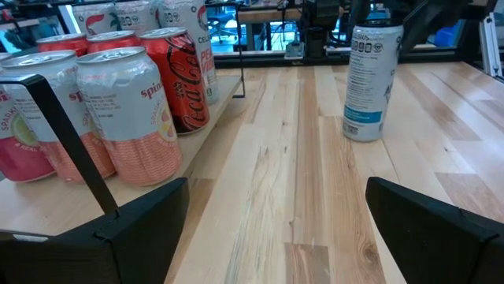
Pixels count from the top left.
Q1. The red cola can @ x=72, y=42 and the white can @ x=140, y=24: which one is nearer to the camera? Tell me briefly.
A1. The closer one is the red cola can.

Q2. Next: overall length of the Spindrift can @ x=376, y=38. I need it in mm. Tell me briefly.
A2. Somewhere around 164 mm.

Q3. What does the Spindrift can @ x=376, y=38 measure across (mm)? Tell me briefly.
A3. Something like 57 mm.

